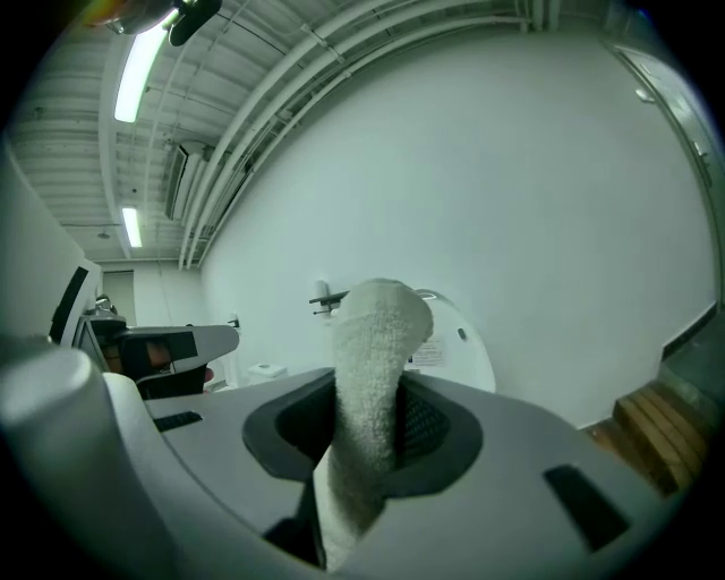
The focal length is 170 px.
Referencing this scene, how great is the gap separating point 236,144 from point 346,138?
123.6cm

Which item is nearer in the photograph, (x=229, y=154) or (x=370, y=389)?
(x=370, y=389)

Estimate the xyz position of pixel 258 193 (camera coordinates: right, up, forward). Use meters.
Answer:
(-1.077, 0.944, 1.487)

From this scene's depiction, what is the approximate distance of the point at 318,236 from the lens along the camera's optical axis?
1055mm

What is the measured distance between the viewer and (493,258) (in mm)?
587

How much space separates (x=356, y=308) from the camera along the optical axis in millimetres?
97

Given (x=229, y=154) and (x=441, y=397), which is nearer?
(x=441, y=397)

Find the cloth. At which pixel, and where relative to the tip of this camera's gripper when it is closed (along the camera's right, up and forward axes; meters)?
(378, 351), offset (0.015, 0.019, -0.023)

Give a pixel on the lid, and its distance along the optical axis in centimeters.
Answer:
(467, 349), 50.5 centimeters

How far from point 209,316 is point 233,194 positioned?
8.245ft

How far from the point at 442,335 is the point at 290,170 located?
1.57 meters

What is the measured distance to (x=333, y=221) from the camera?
3.242ft

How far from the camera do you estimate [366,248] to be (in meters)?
0.88

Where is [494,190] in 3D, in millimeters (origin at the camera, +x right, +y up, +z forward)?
(547, 391, 559)

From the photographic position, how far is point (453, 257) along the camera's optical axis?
66.9 cm

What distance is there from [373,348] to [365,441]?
4.9 cm

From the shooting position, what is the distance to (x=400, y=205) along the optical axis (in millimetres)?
775

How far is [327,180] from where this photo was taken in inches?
39.46

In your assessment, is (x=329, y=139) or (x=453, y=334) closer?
(x=453, y=334)
